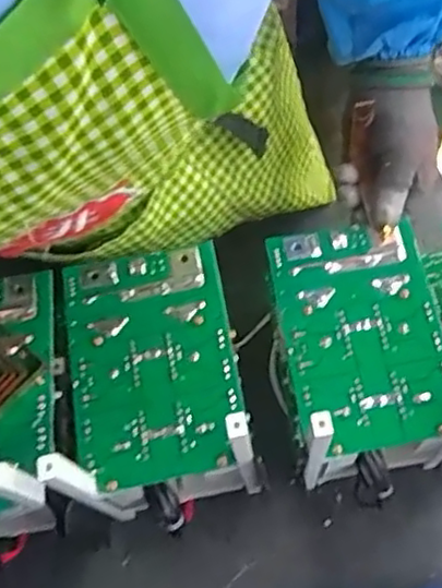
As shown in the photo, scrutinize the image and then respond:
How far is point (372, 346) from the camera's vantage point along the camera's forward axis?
47.1 cm

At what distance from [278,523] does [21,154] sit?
15.61 inches

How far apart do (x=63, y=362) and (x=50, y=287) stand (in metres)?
0.056

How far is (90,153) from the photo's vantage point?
29.3 cm

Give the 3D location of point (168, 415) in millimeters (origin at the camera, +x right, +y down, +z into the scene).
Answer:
(-34, 80, 464)

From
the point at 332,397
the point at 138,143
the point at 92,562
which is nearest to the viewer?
the point at 138,143

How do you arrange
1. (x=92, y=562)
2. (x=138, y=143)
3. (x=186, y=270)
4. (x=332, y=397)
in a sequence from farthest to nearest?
(x=92, y=562)
(x=186, y=270)
(x=332, y=397)
(x=138, y=143)

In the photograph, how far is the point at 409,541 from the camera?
54.3 cm

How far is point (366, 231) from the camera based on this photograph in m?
0.503

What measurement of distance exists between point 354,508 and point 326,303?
184 mm

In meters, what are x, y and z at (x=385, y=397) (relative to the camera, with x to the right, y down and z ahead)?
(0.112, 0.070, 0.455)

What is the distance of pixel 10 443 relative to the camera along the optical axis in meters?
0.460

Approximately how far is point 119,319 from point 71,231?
0.107 m

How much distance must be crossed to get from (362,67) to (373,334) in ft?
0.651

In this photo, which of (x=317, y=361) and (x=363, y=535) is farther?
(x=363, y=535)

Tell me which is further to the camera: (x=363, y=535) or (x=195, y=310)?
(x=363, y=535)

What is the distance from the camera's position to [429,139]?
19.22 inches

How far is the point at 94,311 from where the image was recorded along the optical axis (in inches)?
19.56

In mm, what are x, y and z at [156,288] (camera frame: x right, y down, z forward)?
(-46, -5, 502)

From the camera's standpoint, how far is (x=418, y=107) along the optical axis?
18.92 inches

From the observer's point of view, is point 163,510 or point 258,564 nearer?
point 163,510

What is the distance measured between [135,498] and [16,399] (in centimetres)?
10.8

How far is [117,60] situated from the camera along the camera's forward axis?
0.855 feet
